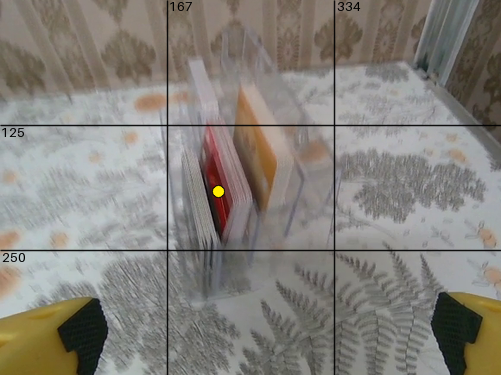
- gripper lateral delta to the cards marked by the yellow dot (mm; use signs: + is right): -30
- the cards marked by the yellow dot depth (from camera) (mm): 218
